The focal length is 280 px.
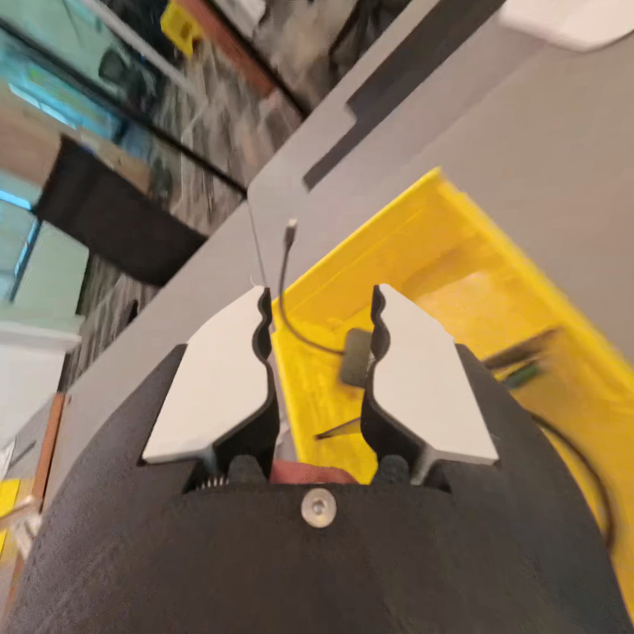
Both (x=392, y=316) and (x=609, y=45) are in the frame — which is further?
(x=609, y=45)

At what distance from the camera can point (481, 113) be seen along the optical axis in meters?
0.322

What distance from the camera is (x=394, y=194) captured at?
0.371 m

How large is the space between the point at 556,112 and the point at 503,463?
37.0 centimetres

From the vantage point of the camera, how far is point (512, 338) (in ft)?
0.804

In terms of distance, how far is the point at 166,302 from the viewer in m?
0.786

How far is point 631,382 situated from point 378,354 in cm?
12.6

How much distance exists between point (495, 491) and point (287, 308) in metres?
0.272

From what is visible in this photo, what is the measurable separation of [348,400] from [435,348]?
0.798 ft

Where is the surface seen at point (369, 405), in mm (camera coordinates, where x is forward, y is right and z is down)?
(72, 13, 22)

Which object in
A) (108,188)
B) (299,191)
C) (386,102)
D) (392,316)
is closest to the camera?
(392,316)

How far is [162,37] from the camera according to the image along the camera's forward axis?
4.546 m

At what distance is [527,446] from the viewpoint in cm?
6.2

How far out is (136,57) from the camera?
4.598 metres

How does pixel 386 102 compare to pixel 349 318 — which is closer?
pixel 349 318

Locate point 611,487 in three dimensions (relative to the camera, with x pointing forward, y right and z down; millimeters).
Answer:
(189, 197, 114)

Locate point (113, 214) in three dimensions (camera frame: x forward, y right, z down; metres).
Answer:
(0.893, -0.639, -0.322)

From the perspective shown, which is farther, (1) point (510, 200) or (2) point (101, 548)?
(1) point (510, 200)

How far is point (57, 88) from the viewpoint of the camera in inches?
163.69

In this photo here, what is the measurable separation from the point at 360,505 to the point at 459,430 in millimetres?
30

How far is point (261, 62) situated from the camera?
1.525 metres

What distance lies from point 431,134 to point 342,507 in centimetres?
43.3

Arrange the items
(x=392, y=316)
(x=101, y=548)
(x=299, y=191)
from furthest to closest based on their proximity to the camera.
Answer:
(x=299, y=191)
(x=392, y=316)
(x=101, y=548)
